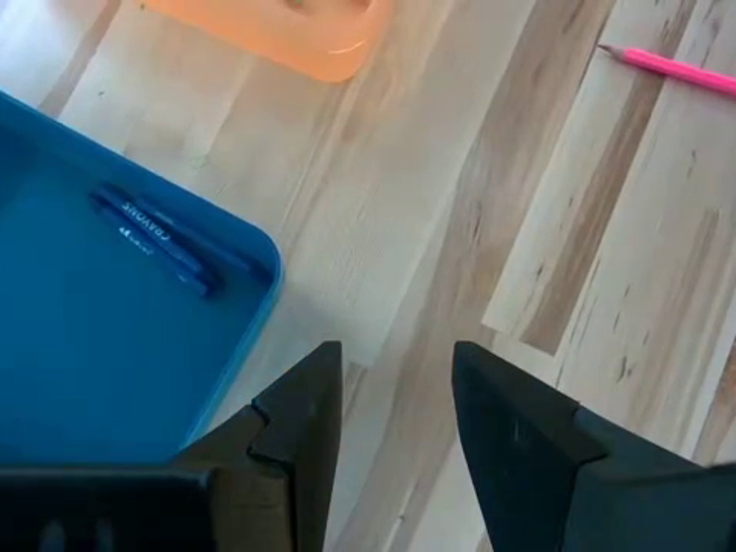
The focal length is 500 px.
### How far into the scene is the blue bin at [5, 307], counting from the camera, in cm? Digits only.
26.6

### Give the depth of the point at [324, 321] relative to the camera. (Unit: cm) Digits only.
27.0

### Tell me the distance between the camera and the point at [400, 160]. (Unit: cm) Digits only.
28.3

### Find the distance between the point at [591, 224] and the camera. (Unit: cm) Digits only.
28.1

### Please tell me the depth of the point at [387, 489] as seen from the camera. (Unit: cm) Digits only.
25.9

### how far apart the point at [42, 287] and the blue bin at [5, 307]
(Unit: cm) Digits only.
2.2

### How far does the point at [324, 321] sit from the point at [422, 246], in cm? Digits only.
6.8

